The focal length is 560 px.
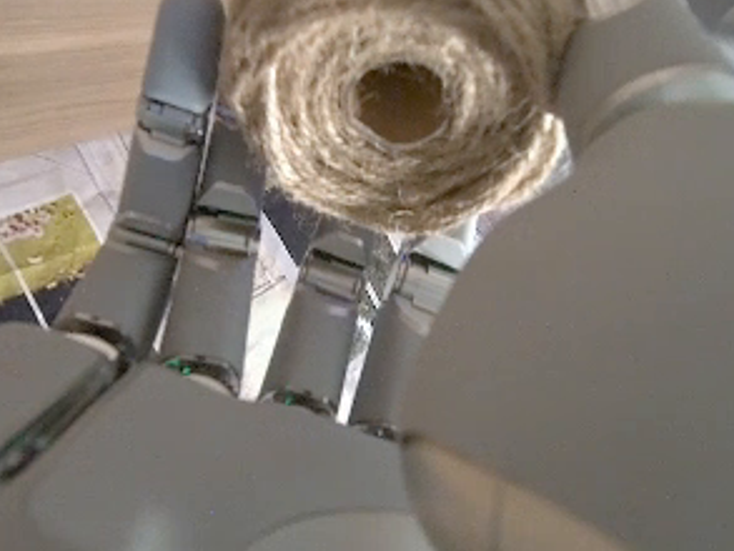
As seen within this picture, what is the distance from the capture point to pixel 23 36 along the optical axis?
0.347 meters

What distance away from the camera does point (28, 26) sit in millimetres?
341

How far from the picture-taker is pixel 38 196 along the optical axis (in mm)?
497

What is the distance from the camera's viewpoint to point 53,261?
19.30 inches
